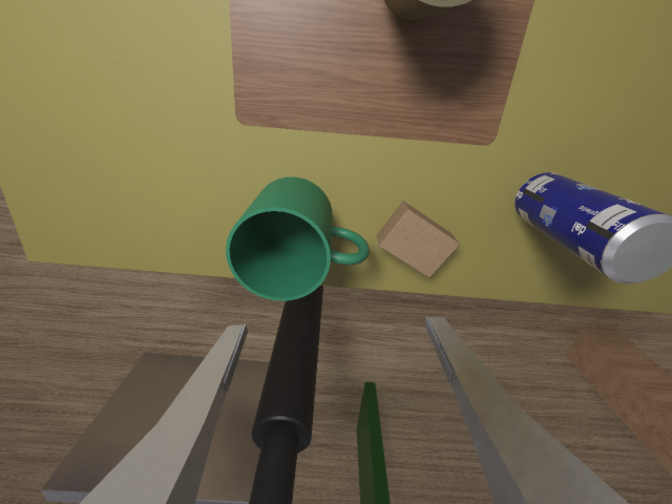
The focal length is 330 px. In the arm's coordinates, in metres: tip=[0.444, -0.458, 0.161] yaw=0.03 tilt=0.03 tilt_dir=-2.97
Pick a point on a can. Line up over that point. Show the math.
Can: pixel (599, 227)
Spot straight below the gripper: (337, 182)
Error right in the picture ≈ 0.186 m
Error up in the picture ≈ -0.009 m
Picture right, in the arm's axes = (cos(yaw), sin(yaw)) = (cos(0.03), sin(0.03)) = (1.000, 0.030)
Picture up, in the arm's axes = (-sin(yaw), cos(yaw)) = (-0.030, 1.000)
Move = error right × picture right + error up × picture up = 0.186 × (1.000, 0.030) + (-0.009) × (-0.030, 1.000) = (0.186, -0.003) m
Goal = tip + move = (0.444, -0.458) + (0.186, -0.003) = (0.630, -0.461) m
Distance to move = √(0.186² + (-0.003)²) = 0.186 m
Lined up already (within 0.02 m)? 0.186 ≥ 0.02, so no
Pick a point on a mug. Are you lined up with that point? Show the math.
Mug: pixel (288, 242)
Spot straight below the gripper: (337, 182)
Error right in the picture ≈ -0.057 m
Error up in the picture ≈ -0.063 m
Picture right, in the arm's axes = (cos(yaw), sin(yaw)) = (cos(0.03), sin(0.03)) = (1.000, 0.030)
Picture up, in the arm's axes = (-sin(yaw), cos(yaw)) = (-0.030, 1.000)
Move = error right × picture right + error up × picture up = -0.057 × (1.000, 0.030) + (-0.063) × (-0.030, 1.000) = (-0.055, -0.065) m
Goal = tip + move = (0.444, -0.458) + (-0.055, -0.065) = (0.389, -0.523) m
Distance to move = √((-0.055)² + (-0.065)²) = 0.085 m
Lined up (within 0.02 m)? 0.085 ≥ 0.02, so no
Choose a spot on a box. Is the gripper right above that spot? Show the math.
Box: pixel (416, 239)
Spot straight below the gripper: (337, 182)
Error right in the picture ≈ 0.077 m
Error up in the picture ≈ -0.053 m
Picture right, in the arm's axes = (cos(yaw), sin(yaw)) = (cos(0.03), sin(0.03)) = (1.000, 0.030)
Picture up, in the arm's axes = (-sin(yaw), cos(yaw)) = (-0.030, 1.000)
Move = error right × picture right + error up × picture up = 0.077 × (1.000, 0.030) + (-0.053) × (-0.030, 1.000) = (0.079, -0.051) m
Goal = tip + move = (0.444, -0.458) + (0.079, -0.051) = (0.523, -0.509) m
Distance to move = √(0.079² + (-0.051)²) = 0.094 m
Lined up (within 0.02 m)? 0.094 ≥ 0.02, so no
